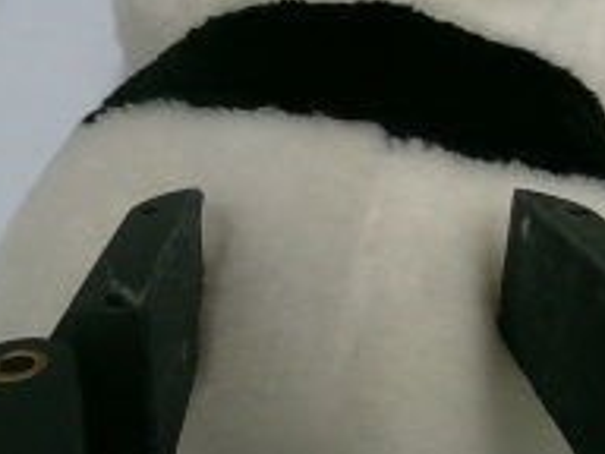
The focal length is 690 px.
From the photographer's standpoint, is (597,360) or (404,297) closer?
(597,360)

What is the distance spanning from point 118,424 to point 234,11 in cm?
10.3

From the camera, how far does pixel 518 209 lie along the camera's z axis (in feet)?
0.32

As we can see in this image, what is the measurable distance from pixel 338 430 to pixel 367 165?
4.3 centimetres

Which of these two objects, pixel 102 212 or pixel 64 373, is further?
pixel 102 212

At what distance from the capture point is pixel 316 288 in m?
0.12

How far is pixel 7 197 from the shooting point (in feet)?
0.76

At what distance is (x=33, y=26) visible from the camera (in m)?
0.25

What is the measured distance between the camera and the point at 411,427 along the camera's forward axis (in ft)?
0.31

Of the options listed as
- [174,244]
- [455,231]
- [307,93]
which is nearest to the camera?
[174,244]

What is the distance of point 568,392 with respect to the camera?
83 millimetres

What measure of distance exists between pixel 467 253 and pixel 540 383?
2.3cm

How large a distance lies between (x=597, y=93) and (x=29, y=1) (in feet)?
0.68

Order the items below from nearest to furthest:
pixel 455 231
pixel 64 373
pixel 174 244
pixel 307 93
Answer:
pixel 64 373 → pixel 174 244 → pixel 455 231 → pixel 307 93

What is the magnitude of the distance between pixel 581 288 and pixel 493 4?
0.09m

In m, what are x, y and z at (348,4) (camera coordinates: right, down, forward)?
(0.010, -0.048, 0.146)

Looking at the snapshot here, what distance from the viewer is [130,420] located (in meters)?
0.07

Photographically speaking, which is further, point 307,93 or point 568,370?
point 307,93

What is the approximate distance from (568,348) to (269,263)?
0.149 ft

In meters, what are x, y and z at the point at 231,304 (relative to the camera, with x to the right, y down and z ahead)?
(-0.011, 0.012, 0.105)

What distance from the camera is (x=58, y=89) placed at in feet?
0.80

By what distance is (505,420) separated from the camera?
95 mm

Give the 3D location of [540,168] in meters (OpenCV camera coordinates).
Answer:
(0.041, -0.010, 0.118)
